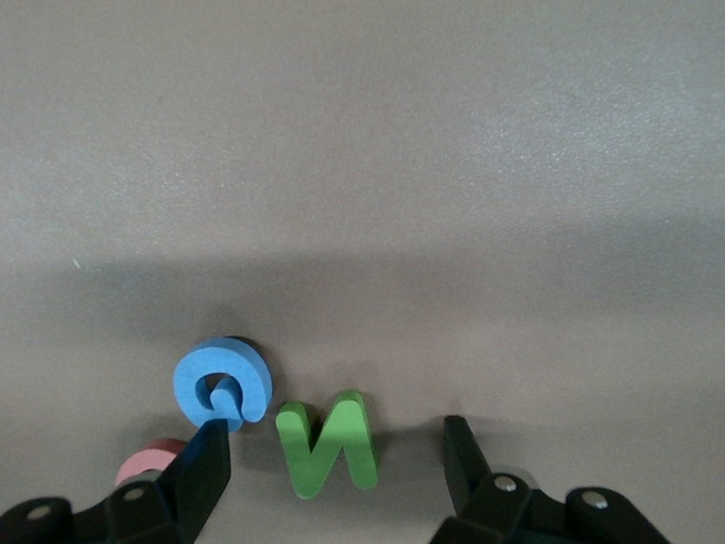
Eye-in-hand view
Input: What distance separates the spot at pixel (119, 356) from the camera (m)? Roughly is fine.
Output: Roughly 0.16 meters
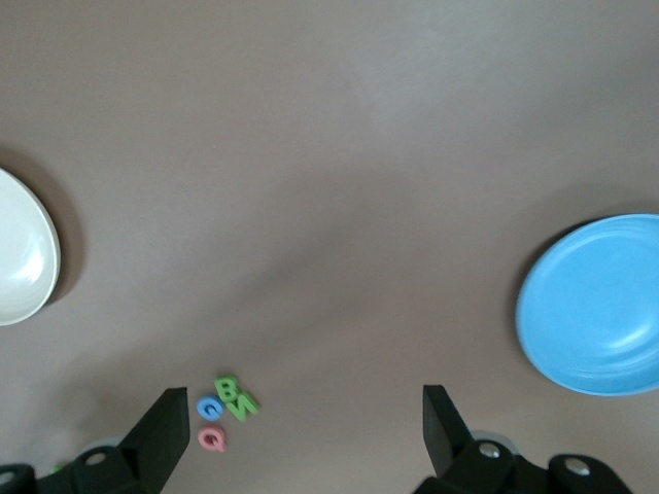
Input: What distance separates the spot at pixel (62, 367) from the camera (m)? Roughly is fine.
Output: Roughly 0.50 meters
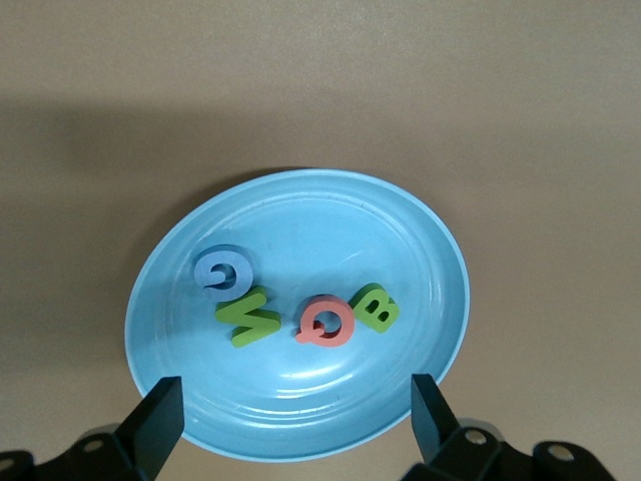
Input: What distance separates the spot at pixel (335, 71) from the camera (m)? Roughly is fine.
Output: Roughly 0.19 meters
